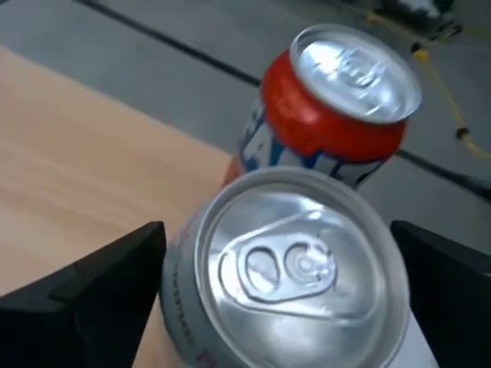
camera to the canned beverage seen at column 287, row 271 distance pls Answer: 7.8 cm
